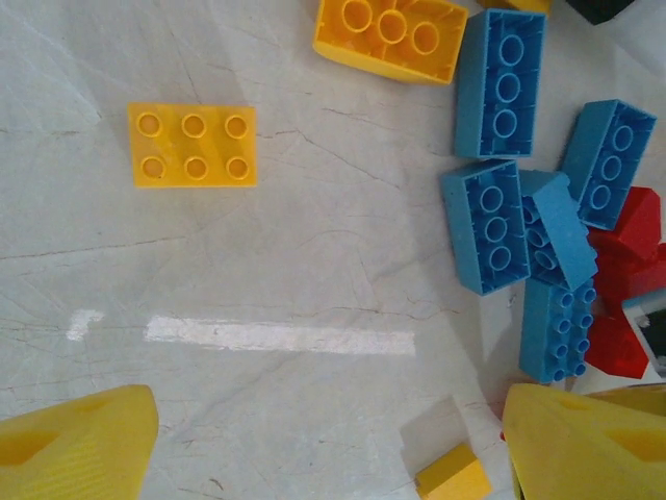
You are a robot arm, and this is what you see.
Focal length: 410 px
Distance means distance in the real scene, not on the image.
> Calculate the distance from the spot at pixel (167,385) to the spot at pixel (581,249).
It comes to 22.2 centimeters.
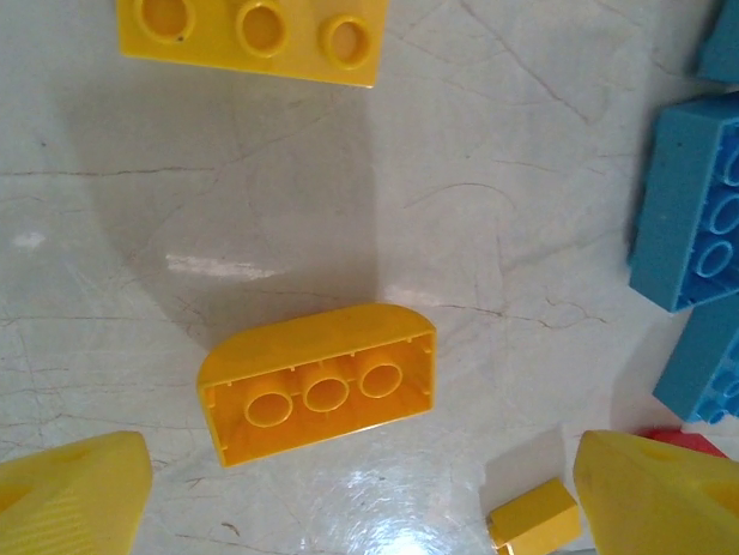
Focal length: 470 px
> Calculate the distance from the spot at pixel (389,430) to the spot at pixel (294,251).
It comes to 8.6 centimeters.
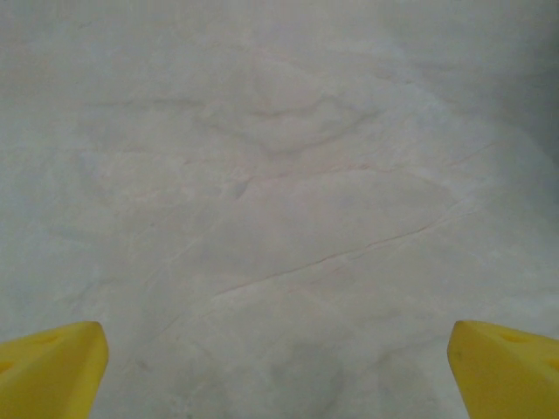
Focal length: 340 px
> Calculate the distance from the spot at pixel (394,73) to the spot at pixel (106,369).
It comes to 20.6 centimeters.
